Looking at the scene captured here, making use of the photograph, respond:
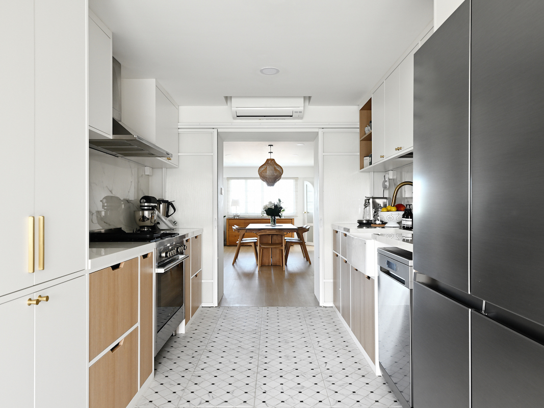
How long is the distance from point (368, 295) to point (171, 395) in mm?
1451

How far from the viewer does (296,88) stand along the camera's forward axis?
3405mm

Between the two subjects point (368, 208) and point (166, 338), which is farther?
point (368, 208)

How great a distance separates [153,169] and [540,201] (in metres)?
3.81

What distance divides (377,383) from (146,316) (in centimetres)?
156

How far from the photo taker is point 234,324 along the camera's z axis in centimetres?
341

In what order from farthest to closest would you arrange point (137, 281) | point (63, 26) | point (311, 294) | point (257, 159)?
1. point (257, 159)
2. point (311, 294)
3. point (137, 281)
4. point (63, 26)

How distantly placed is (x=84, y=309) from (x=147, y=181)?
2642 mm

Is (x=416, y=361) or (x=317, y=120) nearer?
(x=416, y=361)

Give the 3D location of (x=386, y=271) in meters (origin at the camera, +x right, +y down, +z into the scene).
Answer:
(0.69, 0.40, 2.07)

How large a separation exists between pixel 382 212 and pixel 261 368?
165 cm

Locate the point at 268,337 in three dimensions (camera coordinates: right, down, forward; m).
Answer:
(-0.03, 1.20, 3.07)

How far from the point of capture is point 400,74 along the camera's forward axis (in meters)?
2.62

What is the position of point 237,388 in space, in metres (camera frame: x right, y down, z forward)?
(-0.22, 1.18, 2.19)

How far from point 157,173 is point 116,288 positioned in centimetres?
246

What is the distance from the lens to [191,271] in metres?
3.46

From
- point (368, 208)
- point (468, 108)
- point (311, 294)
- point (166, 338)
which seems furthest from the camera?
point (311, 294)

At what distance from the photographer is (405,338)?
1.80m

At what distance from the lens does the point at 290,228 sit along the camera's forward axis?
21.5 ft

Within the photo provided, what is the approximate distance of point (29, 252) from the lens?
3.61ft

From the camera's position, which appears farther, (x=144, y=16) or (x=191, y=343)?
(x=191, y=343)

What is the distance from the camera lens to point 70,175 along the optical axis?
54.4 inches

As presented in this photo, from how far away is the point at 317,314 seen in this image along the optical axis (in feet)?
12.1
